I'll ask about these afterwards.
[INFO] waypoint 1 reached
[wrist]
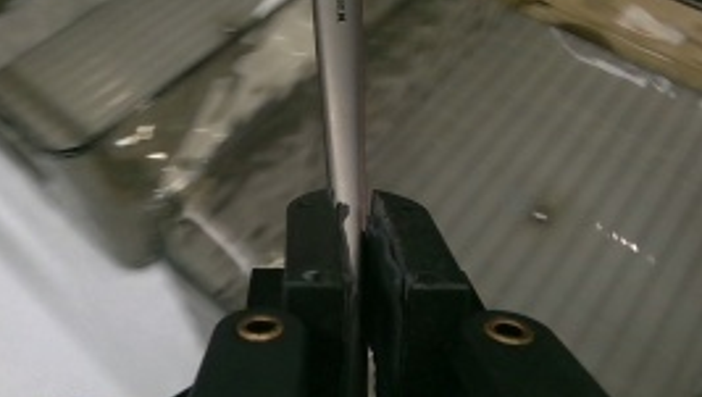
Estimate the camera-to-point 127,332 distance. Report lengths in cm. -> It's about 20.7 cm away.
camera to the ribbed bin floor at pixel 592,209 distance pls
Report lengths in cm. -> The camera is 24.7 cm from the ribbed bin floor at pixel 592,209.
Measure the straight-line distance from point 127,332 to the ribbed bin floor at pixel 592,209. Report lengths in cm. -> 19.3 cm
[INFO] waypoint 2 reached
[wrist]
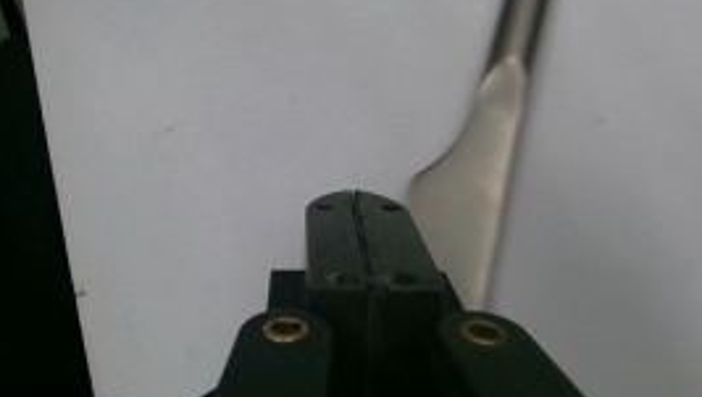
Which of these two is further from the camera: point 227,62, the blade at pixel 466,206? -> point 227,62
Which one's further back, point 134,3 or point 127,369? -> Point 134,3 is deeper.
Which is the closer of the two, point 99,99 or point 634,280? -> That's point 634,280.
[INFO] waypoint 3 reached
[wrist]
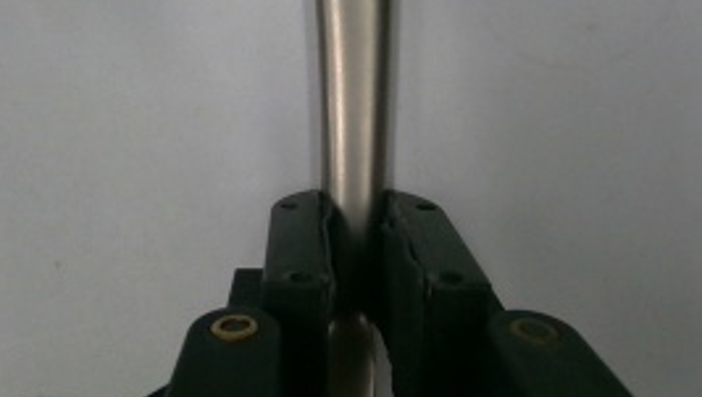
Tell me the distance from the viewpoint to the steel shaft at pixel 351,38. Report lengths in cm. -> Around 8.5 cm.
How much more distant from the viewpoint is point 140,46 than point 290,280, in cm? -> Point 140,46 sits 2.8 cm further back.
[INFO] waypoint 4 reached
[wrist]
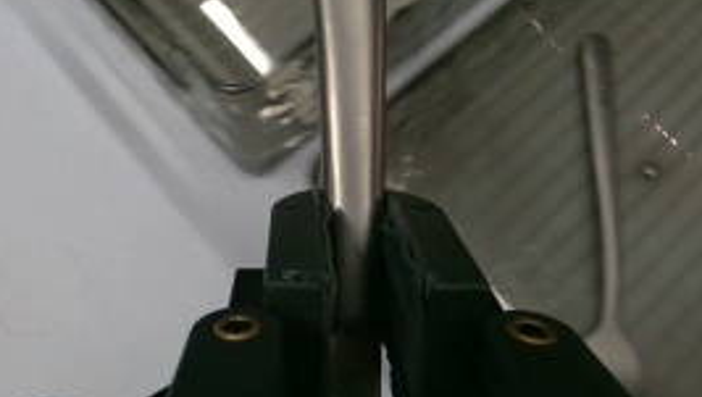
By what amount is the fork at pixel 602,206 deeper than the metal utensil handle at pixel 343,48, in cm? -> The gap is 15.5 cm.
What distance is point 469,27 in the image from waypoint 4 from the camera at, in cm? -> The camera is 26.9 cm from point 469,27 in the image from waypoint 4.
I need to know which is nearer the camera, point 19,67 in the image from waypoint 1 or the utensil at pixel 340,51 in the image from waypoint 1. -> The utensil at pixel 340,51 in the image from waypoint 1 is the nearer one.
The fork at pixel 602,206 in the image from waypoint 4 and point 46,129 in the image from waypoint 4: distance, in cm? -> I'd say 24.0 cm.
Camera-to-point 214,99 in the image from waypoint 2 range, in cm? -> Depth: 15.1 cm.
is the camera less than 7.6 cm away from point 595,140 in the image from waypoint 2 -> no
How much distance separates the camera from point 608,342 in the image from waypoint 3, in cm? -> It's roughly 11.7 cm from the lens.
